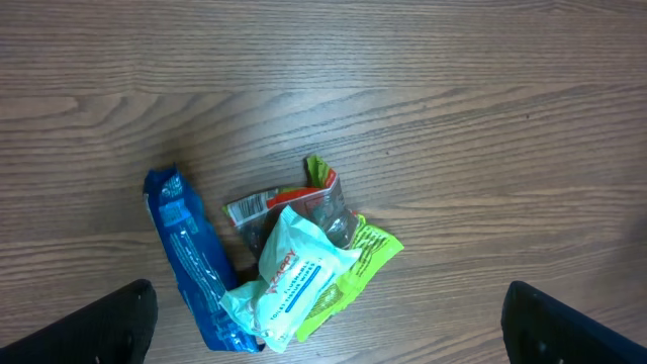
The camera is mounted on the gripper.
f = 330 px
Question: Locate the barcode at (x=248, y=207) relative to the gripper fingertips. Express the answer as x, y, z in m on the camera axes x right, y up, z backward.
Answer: (-0.069, 0.011, -0.205)

